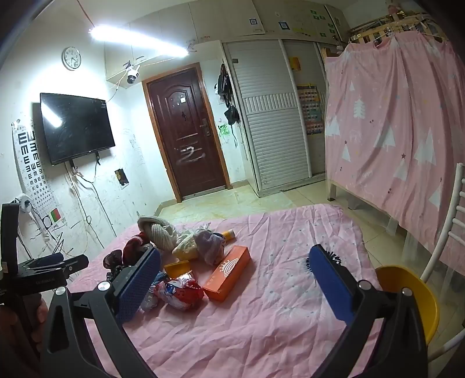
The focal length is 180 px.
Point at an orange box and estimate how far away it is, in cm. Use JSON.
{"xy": [225, 276], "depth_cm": 22.0}
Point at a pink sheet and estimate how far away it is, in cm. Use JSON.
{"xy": [377, 117], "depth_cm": 88.2}
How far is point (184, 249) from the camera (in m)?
0.275
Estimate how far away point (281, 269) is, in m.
0.233
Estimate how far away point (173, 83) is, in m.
2.136
